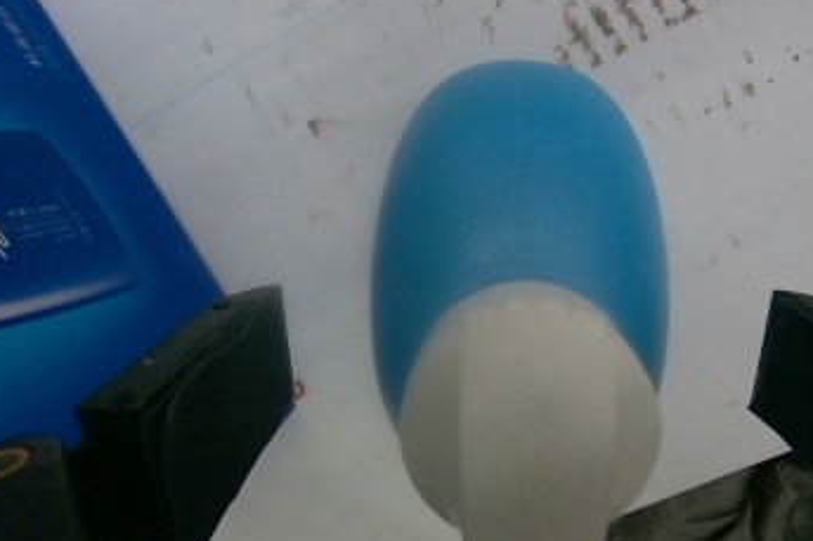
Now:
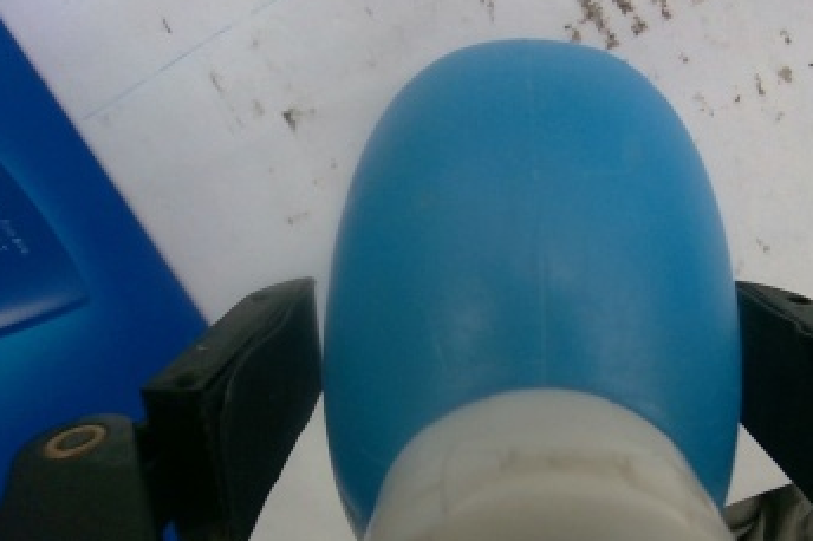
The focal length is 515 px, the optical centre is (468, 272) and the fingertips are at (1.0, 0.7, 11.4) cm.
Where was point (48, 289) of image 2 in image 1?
[107, 271]
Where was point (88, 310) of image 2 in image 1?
[138, 291]
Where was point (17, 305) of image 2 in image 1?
[84, 284]
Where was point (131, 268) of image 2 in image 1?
[171, 257]
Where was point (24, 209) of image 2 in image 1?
[88, 203]
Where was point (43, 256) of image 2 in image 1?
[103, 243]
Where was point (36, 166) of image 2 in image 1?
[95, 167]
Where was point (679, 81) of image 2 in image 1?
[656, 94]
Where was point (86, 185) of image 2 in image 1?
[134, 185]
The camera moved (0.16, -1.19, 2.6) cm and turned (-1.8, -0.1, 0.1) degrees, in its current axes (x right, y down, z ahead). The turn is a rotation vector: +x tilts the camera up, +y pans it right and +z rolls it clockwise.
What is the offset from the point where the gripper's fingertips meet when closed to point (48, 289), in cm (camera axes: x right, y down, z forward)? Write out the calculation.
In image 1: (107, 271)
Lens distortion: small
Corrected for the turn = (107, 271) rotated by (1.8, 0.1, -0.1) degrees = (108, 255)
Parallax in x = 108 - 48 = 60 px
Pixels from centre = 108 - 468 = -360 px
Depth = (focal length * move right - pixels from centre * move ahead) / parallax = (515 * 0.16 - (-360) * 2.6) / 60 = (82.4 - (-936)) / 60 = 1018.4 / 60 = 17.0 cm
Right of the camera = (x - centre x) * depth / focal length = (48 - 468) * 17.0 / 515 = -13.9 cm
Down from the camera = (y - centre y) * depth / focal length = (289 - 272) * 17.0 / 515 = 0.6 cm
Offset = (right, down, depth) - fingertips = (-13.9, 0.6, 17.0) - (1.0, 0.7, 11.4) = (-14.9, -0.1, 5.6) cm
Between the fingers? no
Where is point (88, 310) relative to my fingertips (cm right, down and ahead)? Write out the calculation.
In image 1: (138, 291)
Lens distortion: small
Corrected for the turn = (138, 291) rotated by (1.8, 0.1, -0.1) degrees = (140, 275)
Parallax in x = 140 - 88 = 52 px
Pixels from centre = 140 - 468 = -328 px
Depth = (focal length * move right - pixels from centre * move ahead) / parallax = (515 * 0.16 - (-328) * 2.6) / 52 = (82.4 - (-852.8)) / 52 = 935.2 / 52 = 18.0 cm
Right of the camera = (x - centre x) * depth / focal length = (88 - 468) * 18.0 / 515 = -13.3 cm
Down from the camera = (y - centre y) * depth / focal length = (310 - 272) * 18.0 / 515 = 1.3 cm
Offset = (right, down, depth) - fingertips = (-13.3, 1.3, 18.0) - (1.0, 0.7, 11.4) = (-14.3, 0.6, 6.6) cm
Between the fingers? no
